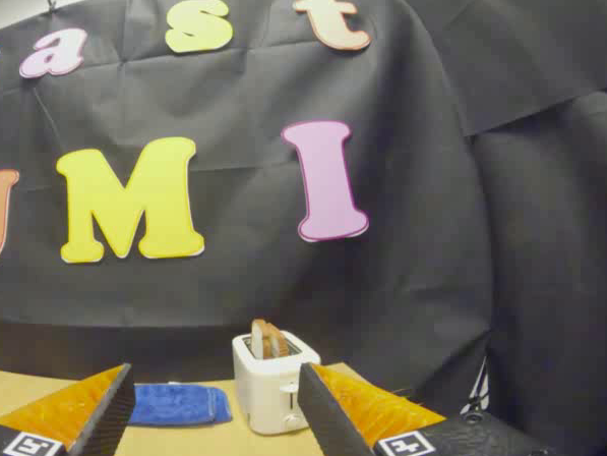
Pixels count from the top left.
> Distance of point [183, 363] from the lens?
Approximately 64.9 cm
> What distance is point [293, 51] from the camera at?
Approximately 79.2 cm
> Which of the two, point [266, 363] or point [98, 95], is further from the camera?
Point [98, 95]
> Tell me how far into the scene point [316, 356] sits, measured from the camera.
Approximately 51.0 cm
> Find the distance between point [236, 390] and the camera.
Approximately 62.8 cm
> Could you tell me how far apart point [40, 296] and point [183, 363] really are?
Approximately 40.3 cm
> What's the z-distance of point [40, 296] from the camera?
Approximately 57.7 cm
